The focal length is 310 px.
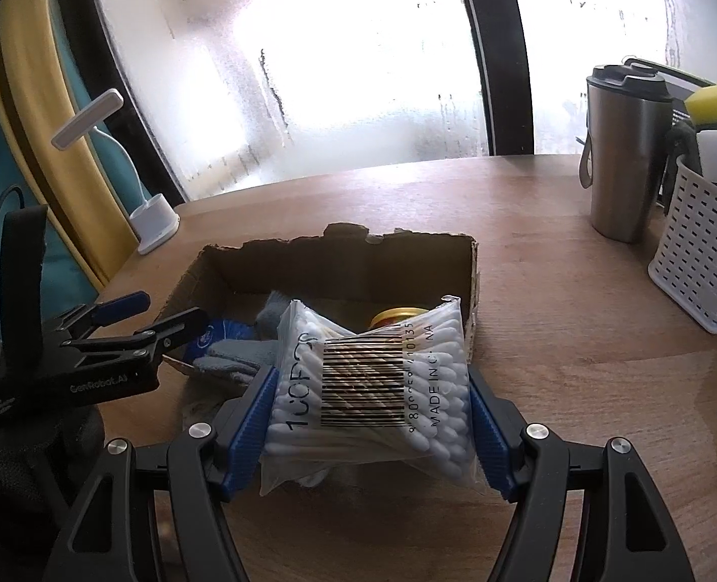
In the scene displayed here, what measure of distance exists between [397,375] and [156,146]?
2.766 ft

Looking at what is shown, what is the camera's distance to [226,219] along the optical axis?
0.51 m

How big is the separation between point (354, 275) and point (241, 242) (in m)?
0.25

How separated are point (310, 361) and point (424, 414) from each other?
0.04 metres

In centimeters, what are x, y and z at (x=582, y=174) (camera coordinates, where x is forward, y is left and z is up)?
(26.1, -24.7, 12.9)

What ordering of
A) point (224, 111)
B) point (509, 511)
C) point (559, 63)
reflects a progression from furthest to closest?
point (224, 111) > point (559, 63) > point (509, 511)

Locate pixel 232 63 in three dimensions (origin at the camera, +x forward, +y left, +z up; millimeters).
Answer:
(435, 243, 428)

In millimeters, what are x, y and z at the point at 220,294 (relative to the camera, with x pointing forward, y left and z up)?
(313, 149, -4)

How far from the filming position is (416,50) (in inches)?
14.72

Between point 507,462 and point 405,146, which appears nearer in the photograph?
point 507,462

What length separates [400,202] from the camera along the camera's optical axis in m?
0.38

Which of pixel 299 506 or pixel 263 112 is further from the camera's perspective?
pixel 263 112

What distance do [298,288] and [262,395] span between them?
0.20 meters

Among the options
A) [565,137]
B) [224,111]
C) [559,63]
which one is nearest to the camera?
[559,63]

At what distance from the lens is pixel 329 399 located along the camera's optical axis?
9.7 centimetres

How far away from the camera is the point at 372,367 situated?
3.99 inches

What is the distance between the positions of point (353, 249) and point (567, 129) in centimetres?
41.9

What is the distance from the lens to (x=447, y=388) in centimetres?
9.5

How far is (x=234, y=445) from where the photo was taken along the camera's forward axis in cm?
7.0

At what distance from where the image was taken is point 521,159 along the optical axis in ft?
1.28

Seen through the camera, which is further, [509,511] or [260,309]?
[260,309]

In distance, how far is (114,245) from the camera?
0.51 metres

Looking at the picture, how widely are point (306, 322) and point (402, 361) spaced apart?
1.61 inches
